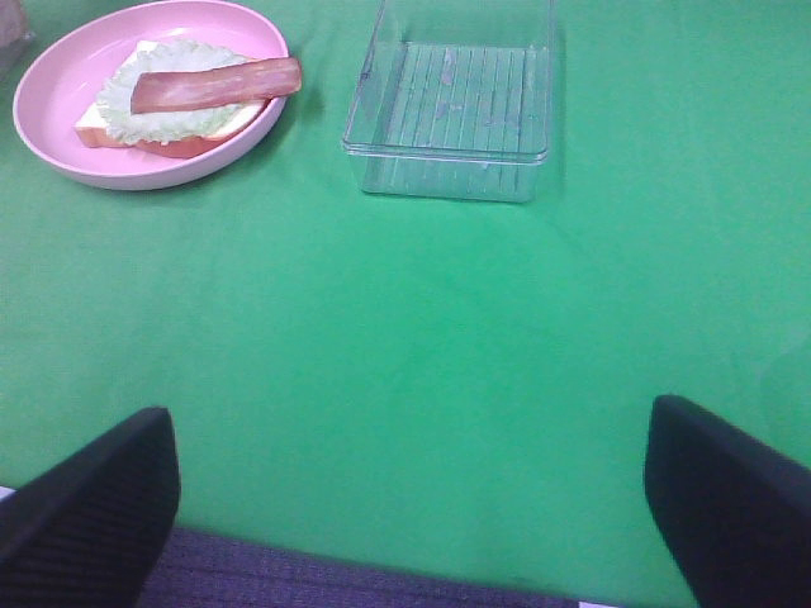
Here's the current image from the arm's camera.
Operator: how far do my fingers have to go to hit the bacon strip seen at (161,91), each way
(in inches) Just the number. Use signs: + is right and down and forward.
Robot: [-6.3, -1.5, 14.1]
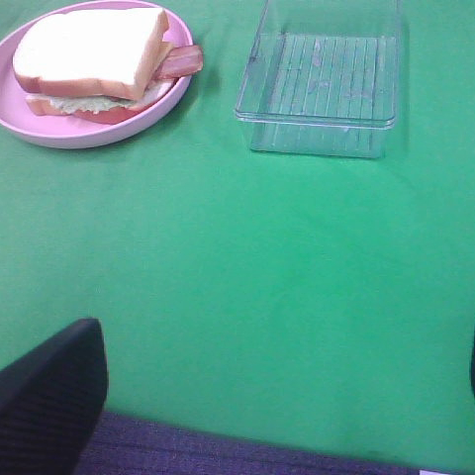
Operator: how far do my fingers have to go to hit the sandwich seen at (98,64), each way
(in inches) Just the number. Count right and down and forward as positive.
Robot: [-6.1, -1.7, 14.0]
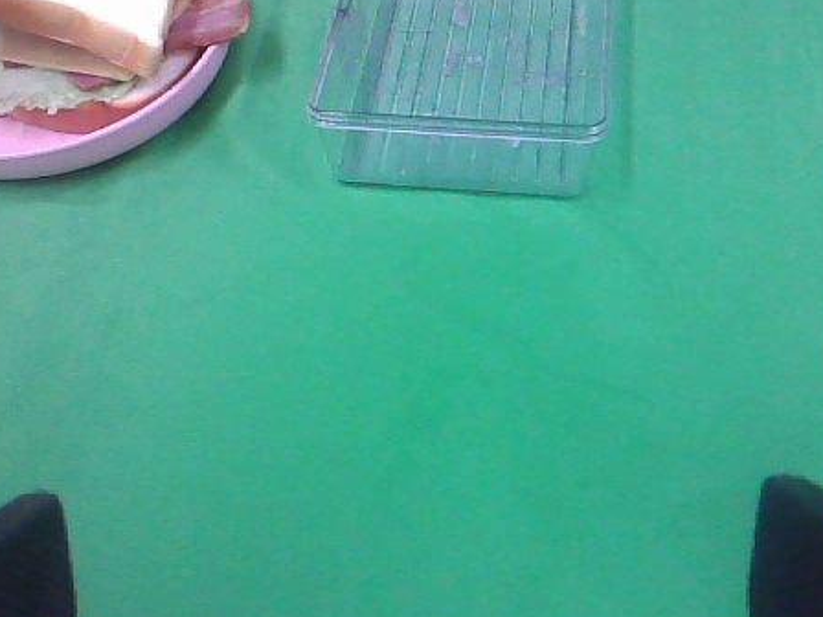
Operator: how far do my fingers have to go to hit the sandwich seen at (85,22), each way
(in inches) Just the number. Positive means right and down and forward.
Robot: [-5.5, -1.7, 13.7]
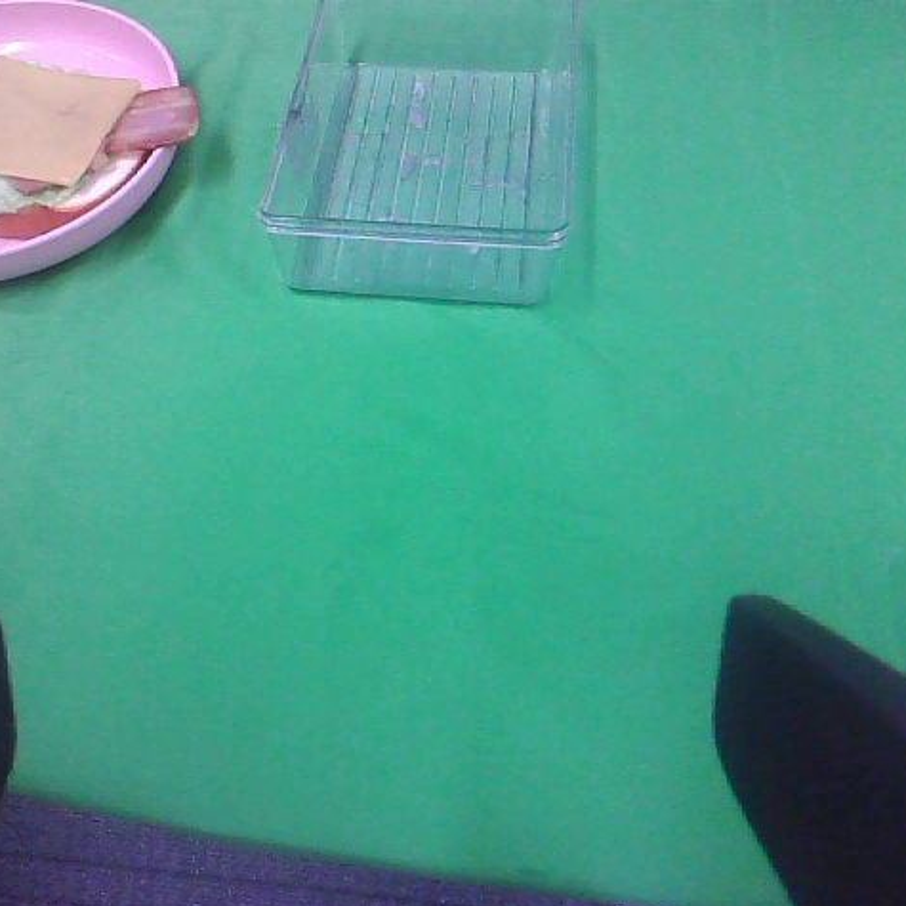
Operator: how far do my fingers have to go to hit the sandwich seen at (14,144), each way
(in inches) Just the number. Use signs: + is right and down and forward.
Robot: [-5.8, -1.4, 14.0]
